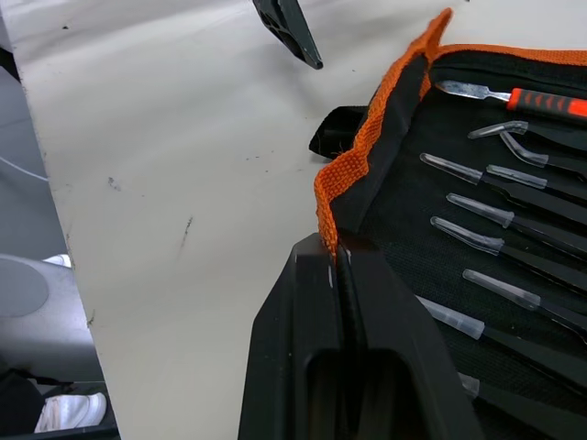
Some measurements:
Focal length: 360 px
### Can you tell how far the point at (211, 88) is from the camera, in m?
The distance between the lens and the point at (211, 88) is 0.206 m.

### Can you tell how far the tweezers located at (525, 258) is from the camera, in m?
The distance between the lens and the tweezers located at (525, 258) is 0.127 m.

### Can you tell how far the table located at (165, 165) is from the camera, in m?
The distance between the lens and the table located at (165, 165) is 0.170 m.

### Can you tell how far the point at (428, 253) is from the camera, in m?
The distance between the lens and the point at (428, 253) is 0.131 m.

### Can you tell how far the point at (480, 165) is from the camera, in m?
The distance between the lens and the point at (480, 165) is 0.156 m.

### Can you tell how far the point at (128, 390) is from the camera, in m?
The distance between the lens and the point at (128, 390) is 0.109 m.

